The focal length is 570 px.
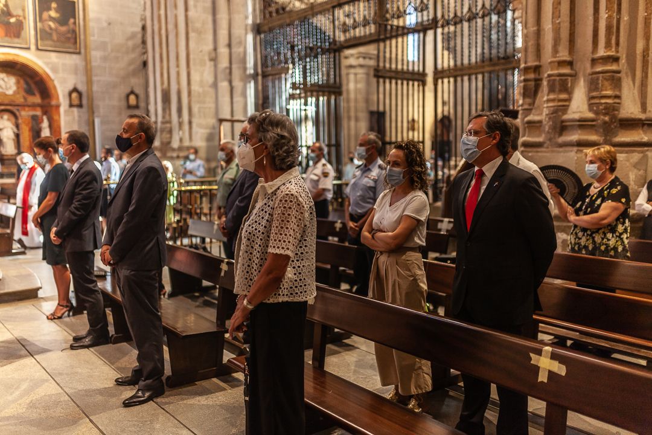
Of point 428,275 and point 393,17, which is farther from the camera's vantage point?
point 393,17

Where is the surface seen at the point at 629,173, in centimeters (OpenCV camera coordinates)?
(308, -44, 575)

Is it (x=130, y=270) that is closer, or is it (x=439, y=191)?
(x=130, y=270)

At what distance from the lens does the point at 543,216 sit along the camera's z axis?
257 centimetres

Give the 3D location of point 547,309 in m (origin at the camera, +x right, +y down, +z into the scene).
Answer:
(1.37, 0.57, 3.53)

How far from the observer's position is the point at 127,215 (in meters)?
3.49

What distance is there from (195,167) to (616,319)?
11.1 meters

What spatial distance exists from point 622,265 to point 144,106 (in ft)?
56.0

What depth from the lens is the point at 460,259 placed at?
2.79 m

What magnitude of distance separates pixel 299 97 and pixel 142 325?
8009 mm

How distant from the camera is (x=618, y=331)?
323cm

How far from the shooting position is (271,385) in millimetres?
2438

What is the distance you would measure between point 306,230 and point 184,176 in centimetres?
1129

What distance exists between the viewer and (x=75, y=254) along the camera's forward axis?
478cm

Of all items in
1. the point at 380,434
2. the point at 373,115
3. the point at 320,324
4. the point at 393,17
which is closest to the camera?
the point at 380,434

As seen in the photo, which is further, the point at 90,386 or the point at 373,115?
the point at 373,115

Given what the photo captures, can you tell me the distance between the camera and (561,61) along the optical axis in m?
5.93

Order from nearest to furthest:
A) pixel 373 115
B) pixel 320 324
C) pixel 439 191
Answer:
1. pixel 320 324
2. pixel 439 191
3. pixel 373 115

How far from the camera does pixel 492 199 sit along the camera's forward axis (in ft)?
8.60

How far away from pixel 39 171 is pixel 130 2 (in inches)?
421

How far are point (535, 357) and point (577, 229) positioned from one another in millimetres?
2753

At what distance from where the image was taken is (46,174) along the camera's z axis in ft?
18.0

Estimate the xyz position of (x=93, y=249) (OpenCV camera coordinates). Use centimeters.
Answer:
(-198, 28, 484)
